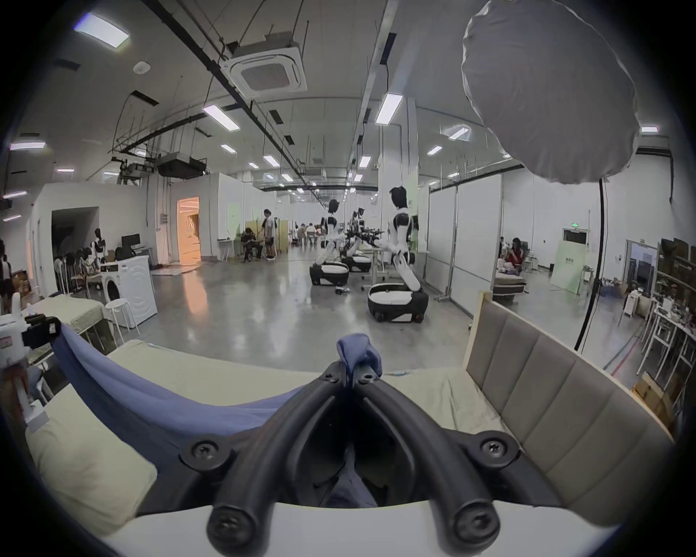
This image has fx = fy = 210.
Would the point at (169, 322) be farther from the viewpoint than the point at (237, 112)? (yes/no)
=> no
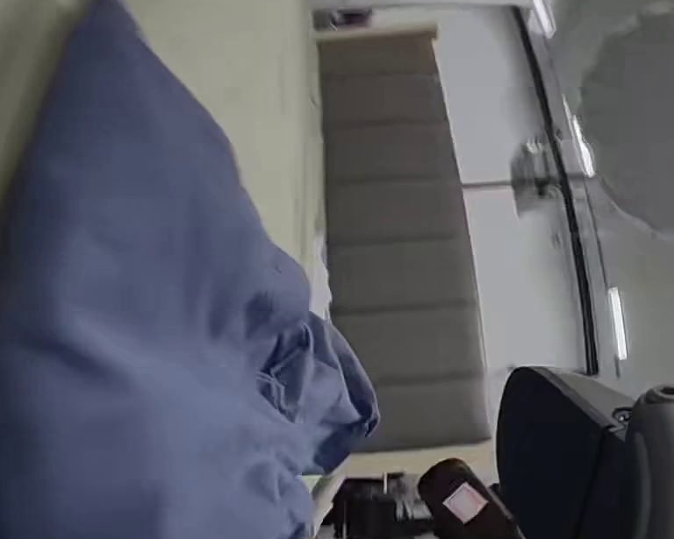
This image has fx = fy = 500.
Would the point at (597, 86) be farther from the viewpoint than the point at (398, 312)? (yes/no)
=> yes
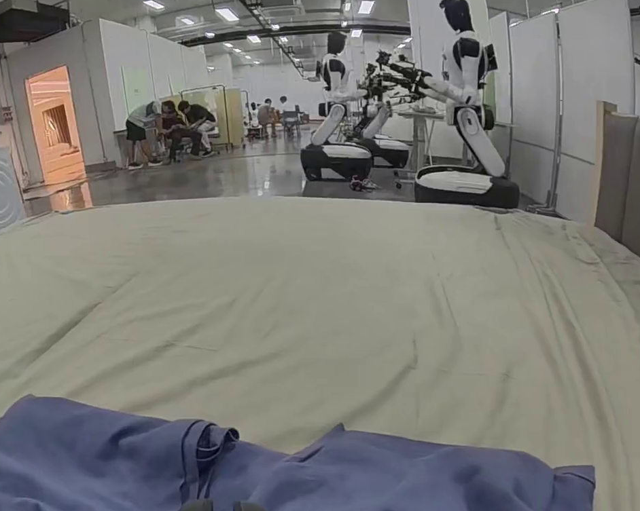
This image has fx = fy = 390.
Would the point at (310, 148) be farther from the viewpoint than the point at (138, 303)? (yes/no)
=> yes
